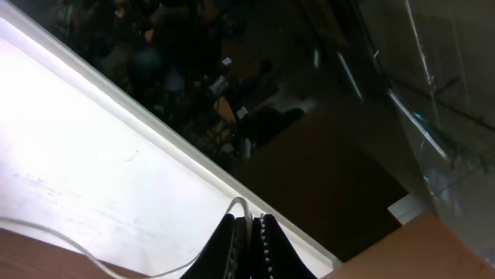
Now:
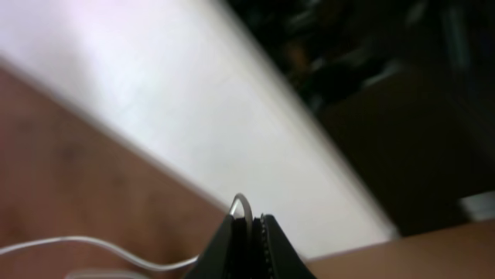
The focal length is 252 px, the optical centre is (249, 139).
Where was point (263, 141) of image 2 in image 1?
[188, 204]
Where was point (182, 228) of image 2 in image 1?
out of view
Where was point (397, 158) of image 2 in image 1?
[319, 191]
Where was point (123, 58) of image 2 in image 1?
[15, 151]
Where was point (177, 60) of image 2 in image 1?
[81, 144]
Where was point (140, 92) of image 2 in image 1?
[42, 182]
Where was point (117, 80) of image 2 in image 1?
[11, 174]
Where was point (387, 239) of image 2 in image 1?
[332, 268]
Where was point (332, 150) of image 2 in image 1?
[257, 198]
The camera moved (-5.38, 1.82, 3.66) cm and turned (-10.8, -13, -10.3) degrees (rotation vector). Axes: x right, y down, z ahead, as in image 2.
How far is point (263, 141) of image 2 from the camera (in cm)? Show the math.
Same point in image 1: (188, 204)
Lens distortion: small
Corrected for the turn = (188, 204) rotated by (10.8, 13, 10.3) degrees = (241, 148)
Shift in x = 241 - 263 = -22 px
Pixels from centre = 241 - 249 = -8 px
Depth = (focal length · move right - pixels from centre · move ahead) / shift = (252 · (-5.38) - (-8) · 3.66) / (-22) = (-1355.76 - (-29.28)) / (-22) = -1326.48 / (-22) = 60.3 cm
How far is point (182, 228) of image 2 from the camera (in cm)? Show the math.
Same point in image 1: out of view, so can't triangulate
Estimated depth ≈ 64.5 cm
